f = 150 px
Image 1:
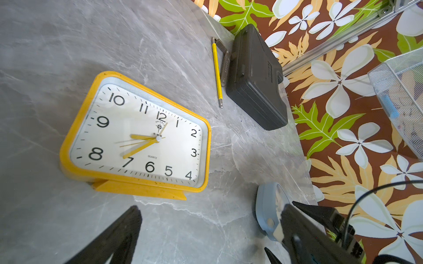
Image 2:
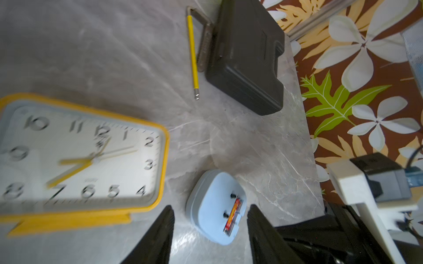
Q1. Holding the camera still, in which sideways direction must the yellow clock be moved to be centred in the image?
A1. right

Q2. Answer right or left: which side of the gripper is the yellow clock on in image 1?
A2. left

